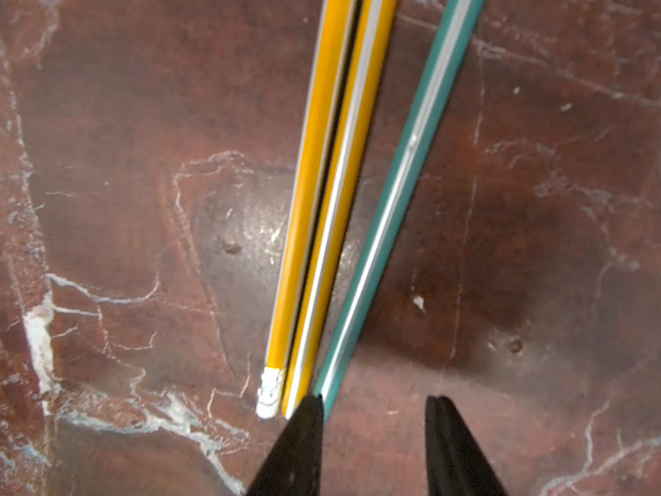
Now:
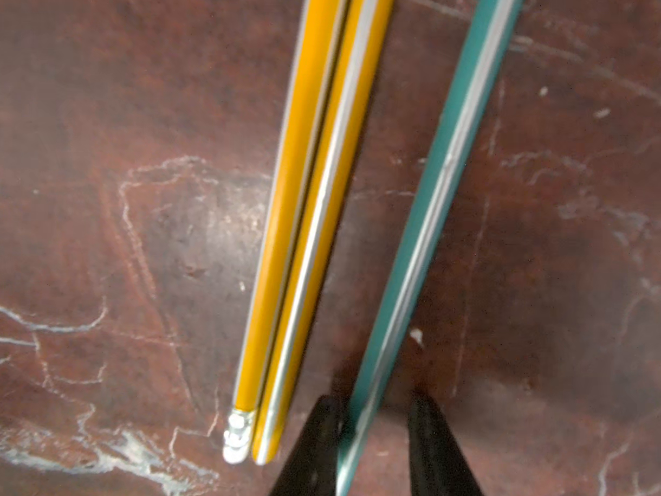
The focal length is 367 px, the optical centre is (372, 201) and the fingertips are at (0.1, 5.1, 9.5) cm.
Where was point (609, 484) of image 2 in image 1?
[595, 441]
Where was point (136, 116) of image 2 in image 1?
[189, 119]
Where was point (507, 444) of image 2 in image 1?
[501, 402]
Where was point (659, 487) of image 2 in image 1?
[640, 443]
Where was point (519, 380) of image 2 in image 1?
[509, 342]
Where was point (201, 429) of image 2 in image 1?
[235, 390]
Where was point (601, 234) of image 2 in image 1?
[571, 209]
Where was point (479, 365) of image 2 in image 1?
[473, 328]
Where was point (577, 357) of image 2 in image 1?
[558, 320]
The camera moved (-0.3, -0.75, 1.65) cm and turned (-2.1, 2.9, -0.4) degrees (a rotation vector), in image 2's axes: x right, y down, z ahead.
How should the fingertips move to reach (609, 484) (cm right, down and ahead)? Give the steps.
Match in image 1: (595, 441)
Lens distortion: small
Without the rotation = (595, 441) rotated by (2.1, -2.9, 0.4) degrees = (564, 417)
Shift in y = 417 - 484 = -67 px
Pixels from centre = 417 - 201 = 216 px
Depth = (focal length · move down - pixels from centre · move ahead) / shift = (367 · (-0.75) - 216 · 1.65) / (-67) = (-275.25 - 356.4) / (-67) = -631.65 / (-67) = 9.4 cm
Right of the camera ≈ 6.1 cm
Down from the camera ≈ 6.8 cm
Offset = (right, down, depth) - fingertips = (6.1, 6.8, 9.4) - (0.1, 5.1, 9.5) = (6.0, 1.7, -0.1) cm
Would closing now pinch that exact spot? no
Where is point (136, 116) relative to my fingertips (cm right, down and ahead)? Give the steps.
Match in image 1: (189, 119)
Lens distortion: small
Without the rotation = (189, 119) rotated by (2.1, -2.9, 0.4) degrees = (164, 101)
Shift in x = 164 - 136 = 28 px
Pixels from centre = 164 - 372 = -208 px
Depth = (focal length · move right - pixels from centre · move ahead) / shift = (367 · (-0.3) - (-208) · 1.65) / 28 = (-110.1 - (-343.2)) / 28 = 233.1 / 28 = 8.3 cm
Right of the camera = (x - centre x) · depth / focal length = (136 - 372) · 8.3 / 367 = -5.3 cm
Down from the camera = (y - centre y) · depth / focal length = (116 - 201) · 8.3 / 367 = -1.9 cm
Offset = (right, down, depth) - fingertips = (-5.3, -1.9, 8.3) - (0.1, 5.1, 9.5) = (-5.4, -7.0, -1.2) cm
Would closing now pinch that exact spot? no
